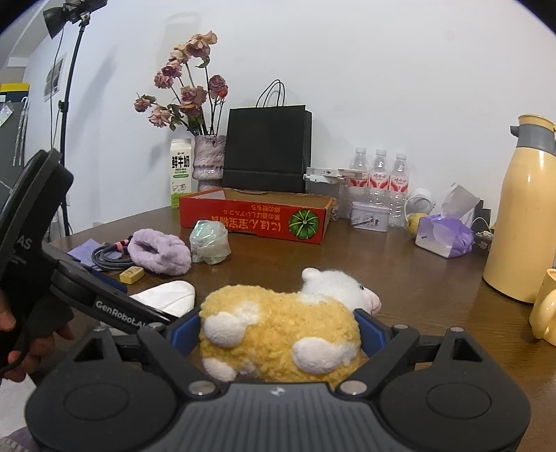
[INFO] deeper object, pixel (441, 92) vs the yellow plush toy @ (278, 330): pixel (441, 92)
[INFO] deeper object, pixel (449, 172) vs pixel (488, 287): pixel (449, 172)
[INFO] deeper object, pixel (254, 127) vs pixel (408, 344): pixel (254, 127)
[INFO] pixel (340, 85) observed depth (millimetres): 692
